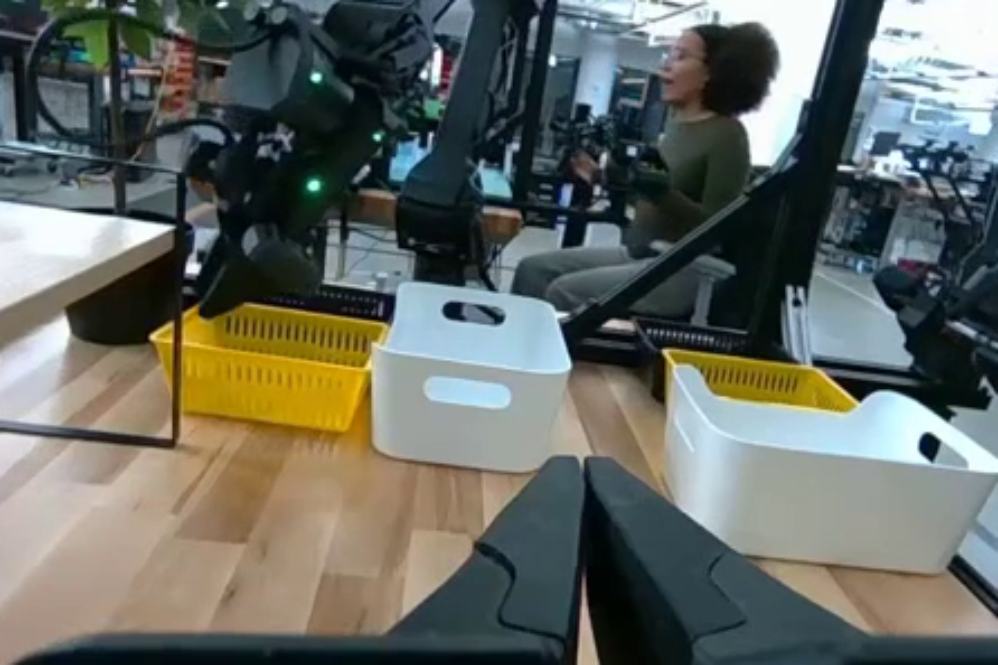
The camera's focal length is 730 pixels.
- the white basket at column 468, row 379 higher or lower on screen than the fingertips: higher
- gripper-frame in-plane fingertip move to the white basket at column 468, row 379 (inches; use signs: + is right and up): [-2.0, -4.6]
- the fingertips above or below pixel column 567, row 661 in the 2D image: above
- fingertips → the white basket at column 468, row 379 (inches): 14.9
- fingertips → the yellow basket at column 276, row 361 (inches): 17.5
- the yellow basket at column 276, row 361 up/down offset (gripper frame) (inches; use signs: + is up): -4.6
